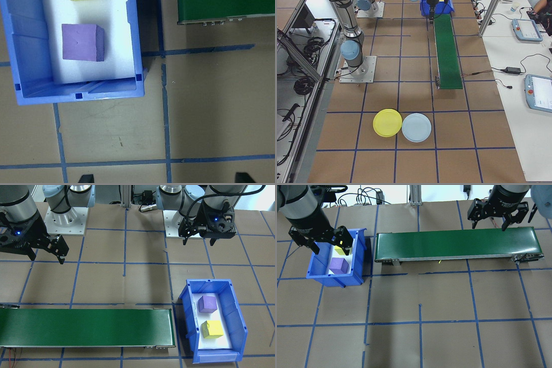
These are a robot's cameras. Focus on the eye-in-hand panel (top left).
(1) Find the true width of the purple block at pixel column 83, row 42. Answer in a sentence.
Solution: It measures about 7.3 cm.
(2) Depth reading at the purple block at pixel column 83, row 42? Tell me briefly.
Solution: Depth: 38.5 cm.
